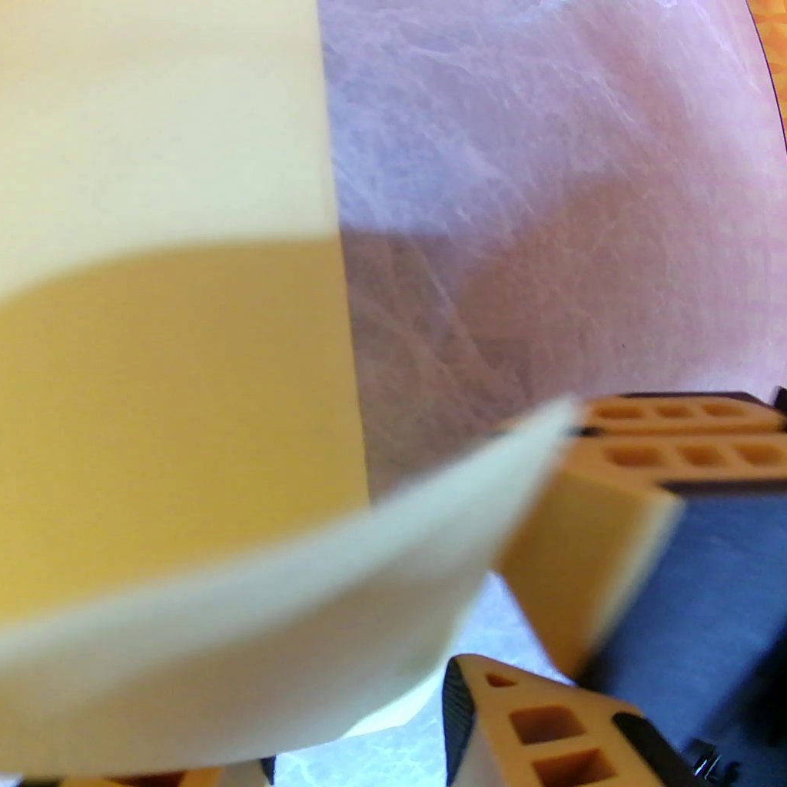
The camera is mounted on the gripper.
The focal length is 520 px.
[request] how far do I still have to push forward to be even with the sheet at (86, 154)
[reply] The axial distance from the jaws to the sheet at (86, 154) is 8 mm.
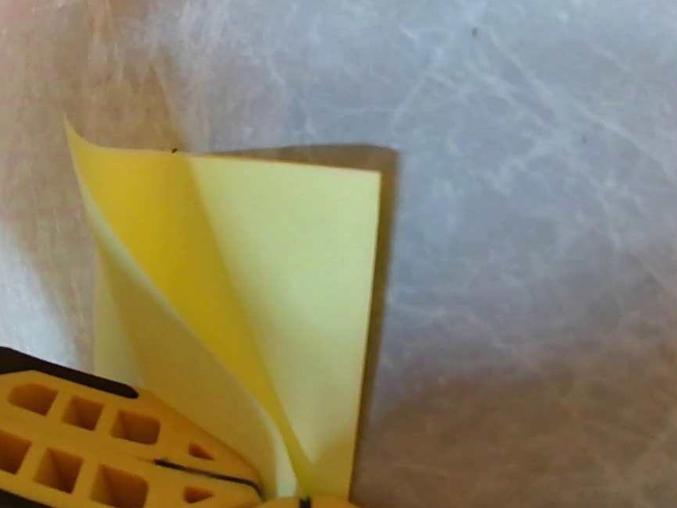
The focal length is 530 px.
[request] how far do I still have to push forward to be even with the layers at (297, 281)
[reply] The axial distance from the jaws to the layers at (297, 281) is 20 mm.
